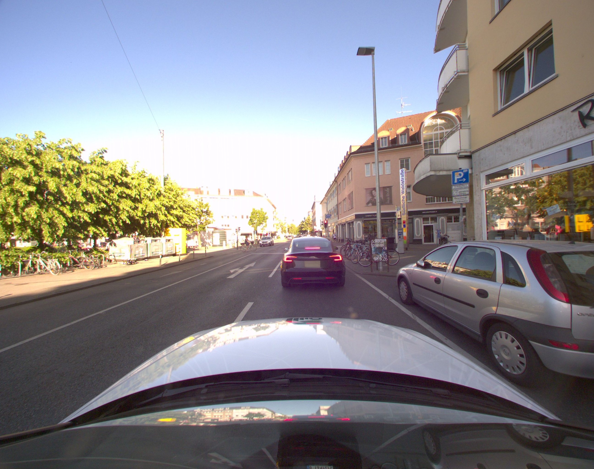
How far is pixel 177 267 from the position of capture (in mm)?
12675

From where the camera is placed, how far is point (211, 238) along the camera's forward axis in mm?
43042

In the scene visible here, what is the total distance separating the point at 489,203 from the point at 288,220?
57.6m

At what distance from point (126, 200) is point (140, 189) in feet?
5.06

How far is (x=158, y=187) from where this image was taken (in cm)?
1775

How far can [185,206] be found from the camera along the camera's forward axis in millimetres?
21658

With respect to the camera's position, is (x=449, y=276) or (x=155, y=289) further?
(x=155, y=289)

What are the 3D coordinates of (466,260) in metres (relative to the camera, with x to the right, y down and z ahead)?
(2.32, 0.38, 3.12)

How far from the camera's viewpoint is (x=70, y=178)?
11705 millimetres

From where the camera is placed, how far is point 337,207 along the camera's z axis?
3961 centimetres

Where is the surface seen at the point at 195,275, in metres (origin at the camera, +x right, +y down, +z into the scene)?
(-4.36, 1.72, 9.16)

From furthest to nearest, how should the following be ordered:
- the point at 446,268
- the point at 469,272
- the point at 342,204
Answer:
the point at 342,204 > the point at 446,268 > the point at 469,272

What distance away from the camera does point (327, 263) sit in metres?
5.78

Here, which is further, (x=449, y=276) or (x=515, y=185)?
(x=515, y=185)

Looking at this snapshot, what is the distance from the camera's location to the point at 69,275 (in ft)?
33.0

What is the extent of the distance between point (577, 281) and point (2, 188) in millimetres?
17232

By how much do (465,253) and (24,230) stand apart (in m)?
16.3

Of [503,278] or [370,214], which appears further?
[370,214]

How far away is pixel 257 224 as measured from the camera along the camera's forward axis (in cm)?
5378

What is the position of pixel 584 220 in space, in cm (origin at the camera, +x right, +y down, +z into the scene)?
(688, -31, 540)

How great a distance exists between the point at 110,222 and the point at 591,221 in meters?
21.5

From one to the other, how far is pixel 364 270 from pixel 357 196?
19916 millimetres

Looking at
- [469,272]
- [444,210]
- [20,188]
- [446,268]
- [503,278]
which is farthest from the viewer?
[444,210]
